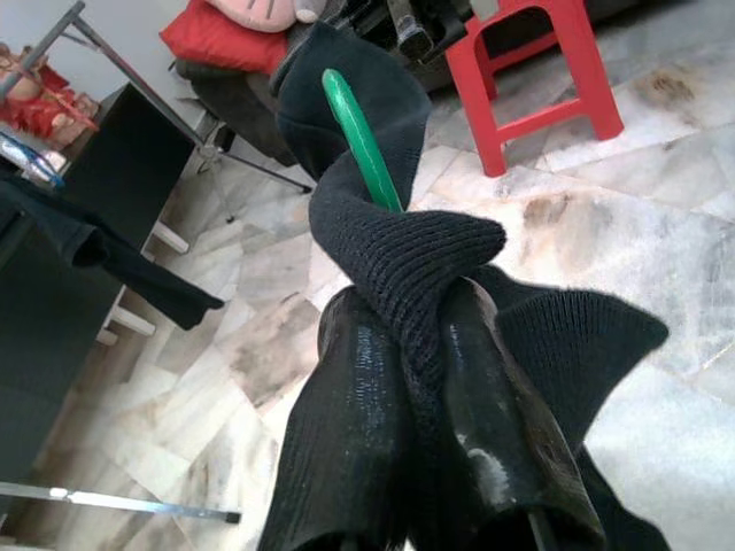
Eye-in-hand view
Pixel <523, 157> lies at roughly 118 cm from the camera.
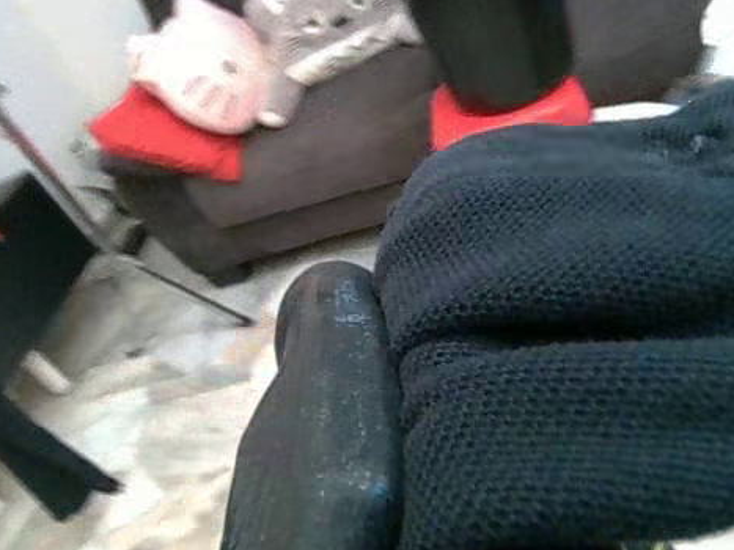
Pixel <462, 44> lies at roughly 98 cm from the camera.
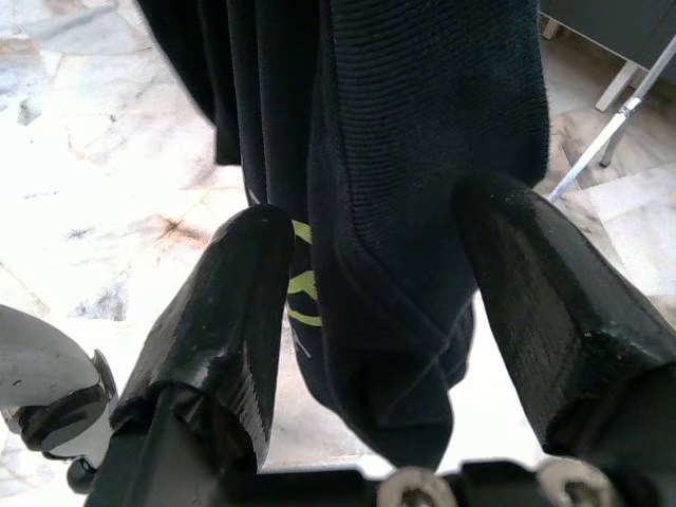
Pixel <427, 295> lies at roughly 11 cm from the camera.
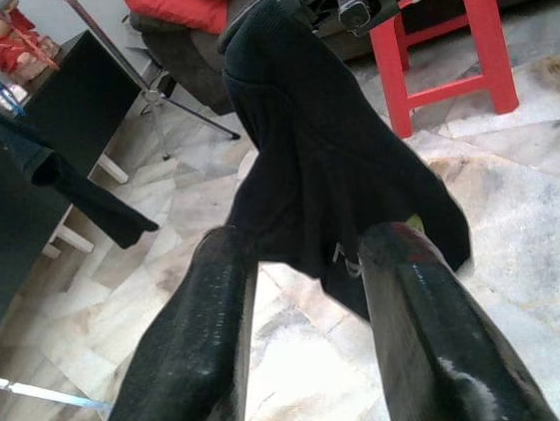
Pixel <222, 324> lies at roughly 6 cm from the camera.
